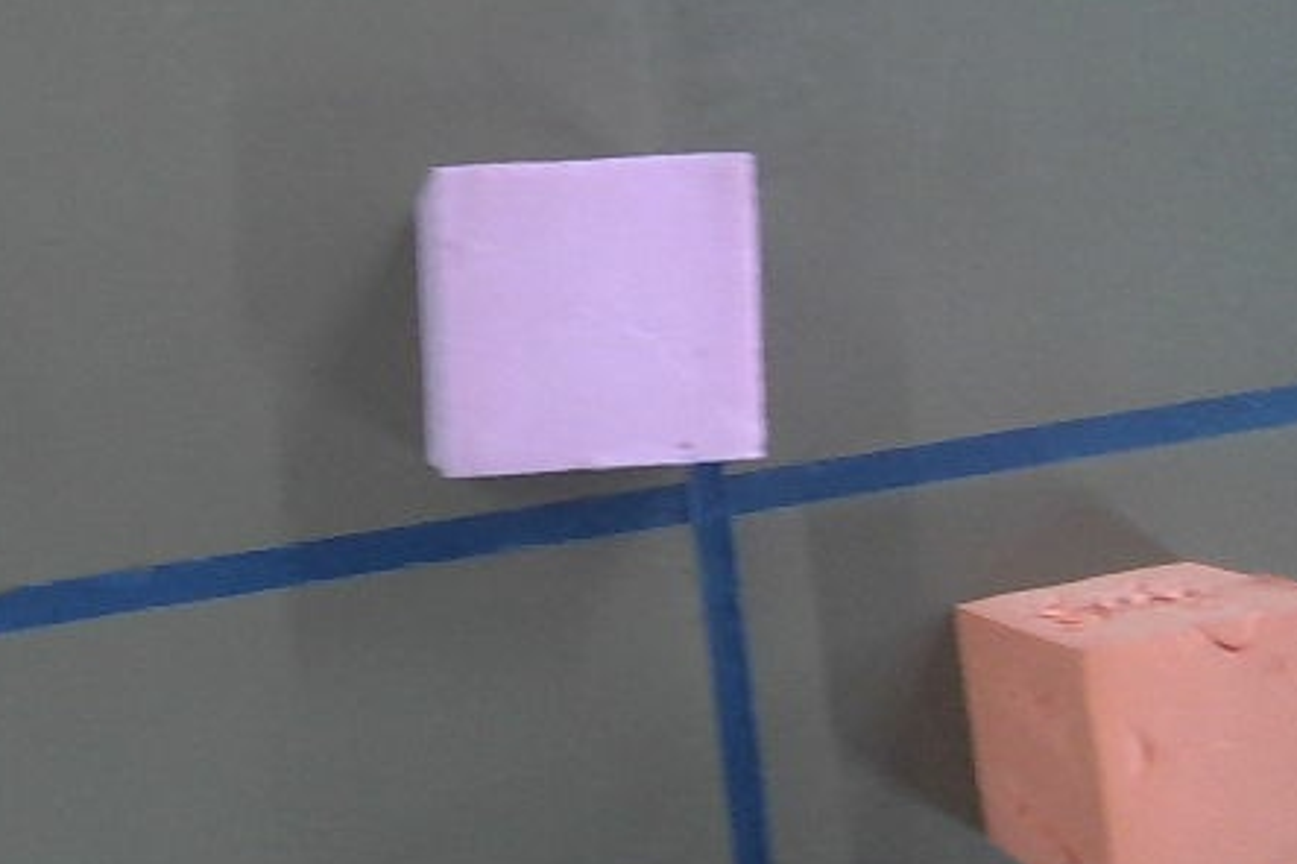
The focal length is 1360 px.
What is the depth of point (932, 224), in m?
0.334
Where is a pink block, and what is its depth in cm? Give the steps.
Position in the image: (589, 285)
Edges: (584, 162), (600, 466)
Apparent size = √((600 - 584)² + (466 - 162)²) = 304 px
Physical size ≈ 5.9 cm
Depth = focal length · physical size / apparent size = 1360 · 5.9 / 304 = 26.4 cm
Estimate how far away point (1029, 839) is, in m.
0.310
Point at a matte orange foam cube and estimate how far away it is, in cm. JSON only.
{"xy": [1169, 716], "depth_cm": 27.9}
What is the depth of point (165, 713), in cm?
30.8
